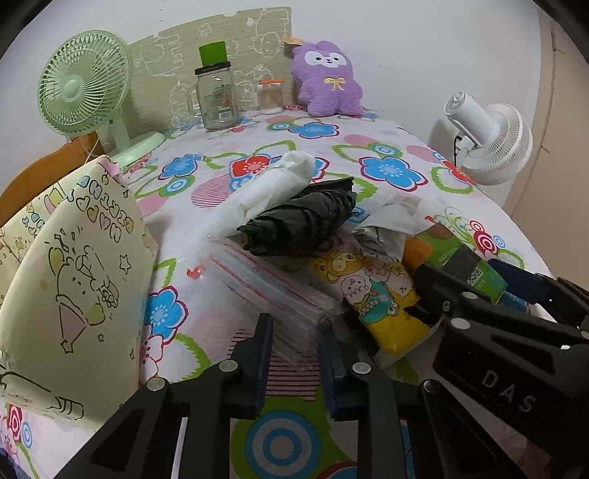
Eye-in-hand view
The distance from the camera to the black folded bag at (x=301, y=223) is 0.119 m.
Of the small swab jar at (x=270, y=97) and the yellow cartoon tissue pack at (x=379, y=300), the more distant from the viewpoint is the small swab jar.
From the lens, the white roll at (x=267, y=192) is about 0.140 m away.
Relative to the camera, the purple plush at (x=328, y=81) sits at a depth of 0.401 m.
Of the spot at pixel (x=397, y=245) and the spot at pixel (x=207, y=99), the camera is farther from the spot at pixel (x=207, y=99).
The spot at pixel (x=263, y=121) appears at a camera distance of 0.434 m.
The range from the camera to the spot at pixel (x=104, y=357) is 0.078 m.
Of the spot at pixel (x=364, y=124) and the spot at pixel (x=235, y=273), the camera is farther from the spot at pixel (x=364, y=124).
